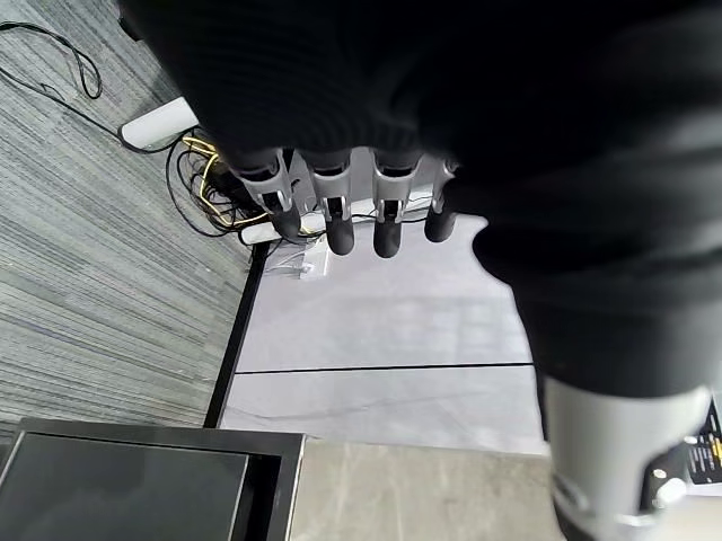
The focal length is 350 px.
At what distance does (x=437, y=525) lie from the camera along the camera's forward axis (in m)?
0.218

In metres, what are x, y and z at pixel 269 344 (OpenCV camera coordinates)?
(-0.239, 0.128, 0.850)

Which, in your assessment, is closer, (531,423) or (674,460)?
(674,460)

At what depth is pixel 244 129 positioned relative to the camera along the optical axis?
78 mm

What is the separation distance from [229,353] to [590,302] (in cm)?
90.2

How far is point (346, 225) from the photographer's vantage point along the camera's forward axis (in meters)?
0.170

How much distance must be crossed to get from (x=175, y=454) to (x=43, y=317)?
0.478 metres

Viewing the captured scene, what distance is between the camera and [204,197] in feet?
2.844

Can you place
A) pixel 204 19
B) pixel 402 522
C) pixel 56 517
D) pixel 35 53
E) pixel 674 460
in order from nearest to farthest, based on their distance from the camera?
1. pixel 204 19
2. pixel 674 460
3. pixel 402 522
4. pixel 56 517
5. pixel 35 53

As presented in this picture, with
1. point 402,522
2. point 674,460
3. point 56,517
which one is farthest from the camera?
point 56,517

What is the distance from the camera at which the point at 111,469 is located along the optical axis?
1.071 feet

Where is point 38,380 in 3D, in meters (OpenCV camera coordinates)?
(-0.538, 0.146, 0.576)

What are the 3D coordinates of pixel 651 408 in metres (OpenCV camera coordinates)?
(0.052, 0.022, 0.065)

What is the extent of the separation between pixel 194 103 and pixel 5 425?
728 mm

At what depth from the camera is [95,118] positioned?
677 millimetres

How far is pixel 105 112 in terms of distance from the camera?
0.695 m

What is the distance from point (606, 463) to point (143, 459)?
0.369m

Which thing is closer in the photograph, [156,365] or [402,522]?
[402,522]

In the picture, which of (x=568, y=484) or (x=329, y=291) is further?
(x=329, y=291)

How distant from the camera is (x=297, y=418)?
75.0cm

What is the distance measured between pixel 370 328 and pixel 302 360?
0.564 feet

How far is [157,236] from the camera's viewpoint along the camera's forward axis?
0.766 m

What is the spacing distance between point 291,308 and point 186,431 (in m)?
0.566
